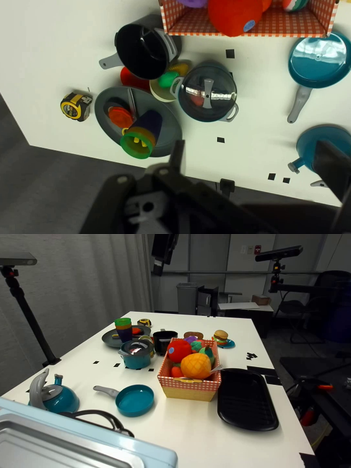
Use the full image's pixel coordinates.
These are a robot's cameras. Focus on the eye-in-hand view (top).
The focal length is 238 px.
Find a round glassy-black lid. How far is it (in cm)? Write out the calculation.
Position in the image: (207, 94)
Edge pixels: (188, 73), (227, 112)
Span in the image = √((227 − 188)² + (112 − 73)²) = 55 px
Actual span ≈ 11.3 cm
Distance from the camera = focal length × actual span ÷ span in the image = 238 × 11.3 ÷ 55 = 48.9 cm
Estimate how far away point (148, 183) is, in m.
0.113
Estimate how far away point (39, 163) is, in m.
1.389
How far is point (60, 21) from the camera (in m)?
0.555
